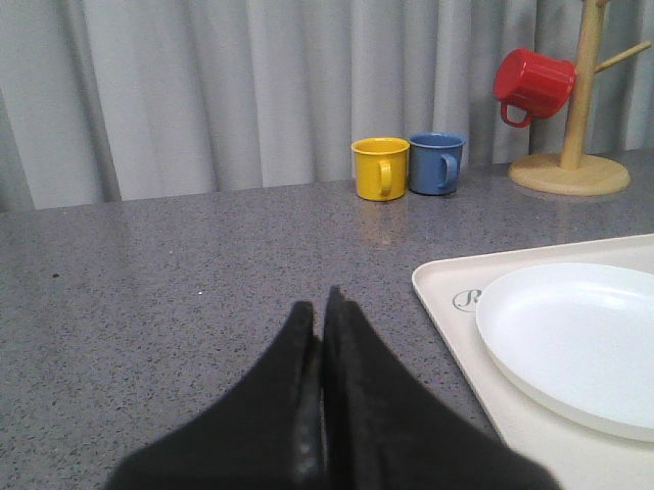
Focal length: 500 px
Would a gripper moving from the yellow mug to the wooden mug tree need to go rightward in the frame?
Answer:
yes
Hit the white plate at pixel (566, 329) from its right side, as seen in the image: would it move toward the picture's middle?
Answer:
yes
If a box is put right beside the wooden mug tree on its right-hand side in the picture, is it horizontally closer to the yellow mug than the wooden mug tree is?
Answer:
no
